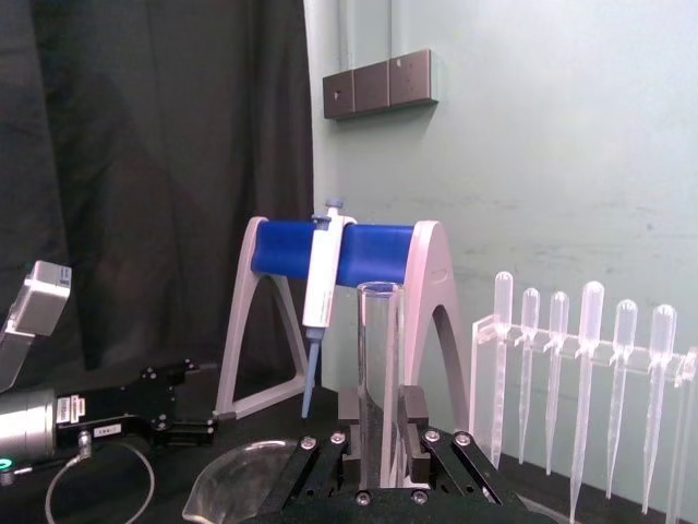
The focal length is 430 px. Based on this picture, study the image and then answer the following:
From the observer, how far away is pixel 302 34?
92.2 centimetres

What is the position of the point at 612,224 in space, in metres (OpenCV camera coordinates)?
(0.405, -0.059, 0.654)

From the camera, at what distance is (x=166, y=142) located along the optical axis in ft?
2.66

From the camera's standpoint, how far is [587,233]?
0.68 m

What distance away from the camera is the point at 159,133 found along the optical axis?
803mm

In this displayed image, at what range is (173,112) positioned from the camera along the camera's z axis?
0.81 meters

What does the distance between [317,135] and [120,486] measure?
775mm

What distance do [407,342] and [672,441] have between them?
1.713 ft

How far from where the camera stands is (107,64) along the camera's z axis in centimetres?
72.6

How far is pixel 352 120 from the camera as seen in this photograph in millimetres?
929

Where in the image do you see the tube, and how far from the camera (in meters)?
(378, 377), 0.139 meters

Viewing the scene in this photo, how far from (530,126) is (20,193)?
2.696 feet

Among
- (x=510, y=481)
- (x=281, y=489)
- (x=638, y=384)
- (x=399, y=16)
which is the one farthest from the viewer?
(x=399, y=16)

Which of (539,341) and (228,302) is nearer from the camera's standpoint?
(539,341)

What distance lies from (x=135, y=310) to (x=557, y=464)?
0.83 m

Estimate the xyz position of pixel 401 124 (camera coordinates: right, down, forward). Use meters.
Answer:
(0.107, -0.275, 0.857)

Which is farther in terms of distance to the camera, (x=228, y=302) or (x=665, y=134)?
(x=228, y=302)

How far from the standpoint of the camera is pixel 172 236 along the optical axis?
85.0 centimetres
